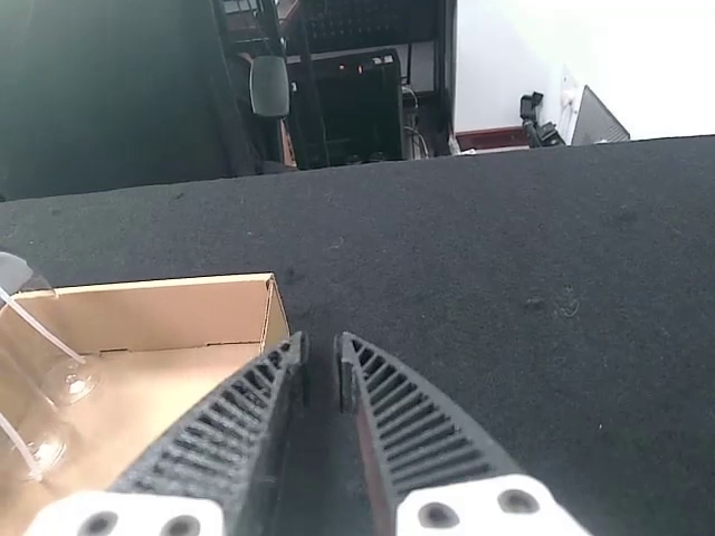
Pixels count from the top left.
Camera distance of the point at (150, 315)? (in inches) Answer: 11.5 inches.
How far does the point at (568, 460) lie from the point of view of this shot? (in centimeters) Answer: 23.0 centimeters.
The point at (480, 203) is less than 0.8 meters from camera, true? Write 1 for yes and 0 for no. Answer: 1
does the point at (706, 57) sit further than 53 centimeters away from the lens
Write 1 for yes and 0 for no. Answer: 1
